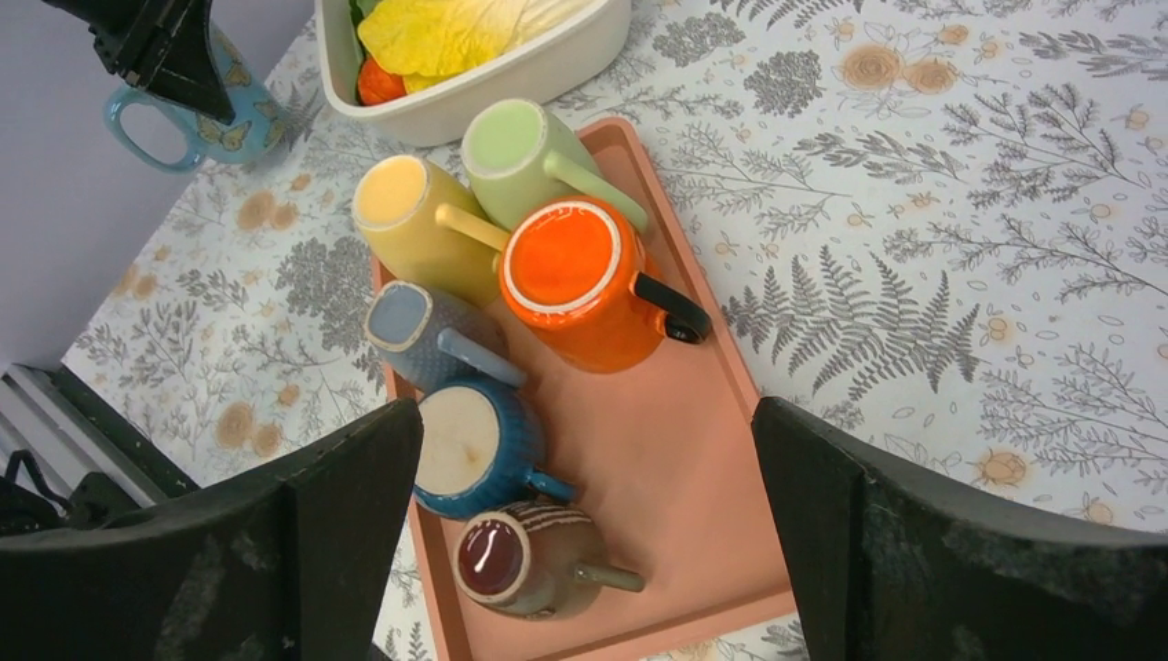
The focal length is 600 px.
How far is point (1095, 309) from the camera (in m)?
0.33
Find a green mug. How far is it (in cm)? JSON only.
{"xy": [529, 161], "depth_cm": 34.3}
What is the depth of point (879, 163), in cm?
40.4
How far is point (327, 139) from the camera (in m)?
0.59
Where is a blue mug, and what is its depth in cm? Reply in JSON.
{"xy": [484, 450], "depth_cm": 33.2}
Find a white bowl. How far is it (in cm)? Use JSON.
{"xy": [557, 61], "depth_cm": 45.9}
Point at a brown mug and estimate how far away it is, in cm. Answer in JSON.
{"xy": [533, 570], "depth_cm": 28.1}
